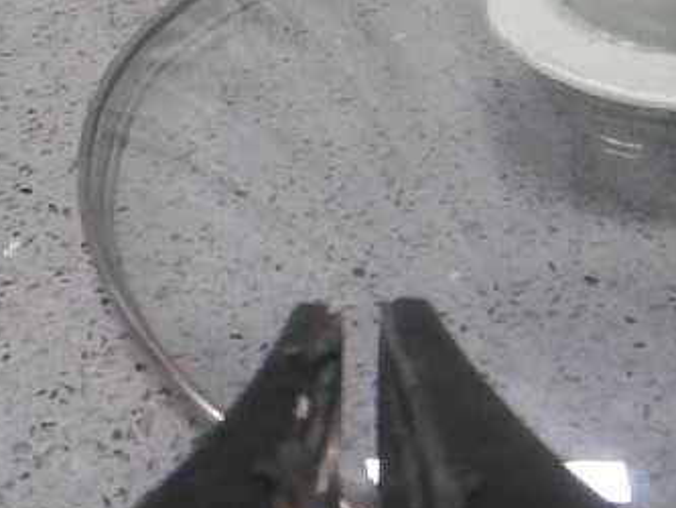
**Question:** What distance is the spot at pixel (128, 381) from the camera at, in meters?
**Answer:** approx. 0.176 meters

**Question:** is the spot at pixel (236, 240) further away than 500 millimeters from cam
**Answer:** nope

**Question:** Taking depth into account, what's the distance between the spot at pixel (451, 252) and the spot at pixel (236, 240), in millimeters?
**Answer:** approx. 44 millimeters

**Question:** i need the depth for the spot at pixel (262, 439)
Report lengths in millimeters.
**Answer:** approx. 83 millimeters

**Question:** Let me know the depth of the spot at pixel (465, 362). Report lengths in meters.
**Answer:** approx. 0.098 meters

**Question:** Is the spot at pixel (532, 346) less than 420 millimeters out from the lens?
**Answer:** yep

